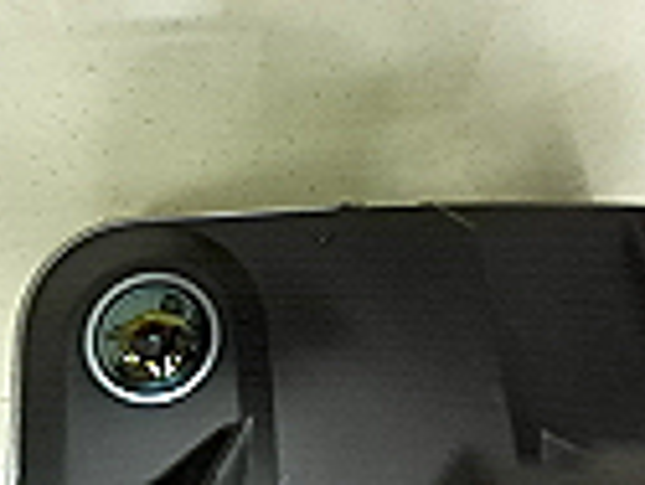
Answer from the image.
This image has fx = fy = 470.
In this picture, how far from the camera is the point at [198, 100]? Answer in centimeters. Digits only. 50.3
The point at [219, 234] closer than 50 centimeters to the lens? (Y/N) Y
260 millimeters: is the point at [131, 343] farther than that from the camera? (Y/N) N
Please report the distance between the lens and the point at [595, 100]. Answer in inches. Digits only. 27.2
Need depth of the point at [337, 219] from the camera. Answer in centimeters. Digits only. 23.6
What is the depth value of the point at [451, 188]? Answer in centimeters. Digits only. 59.5
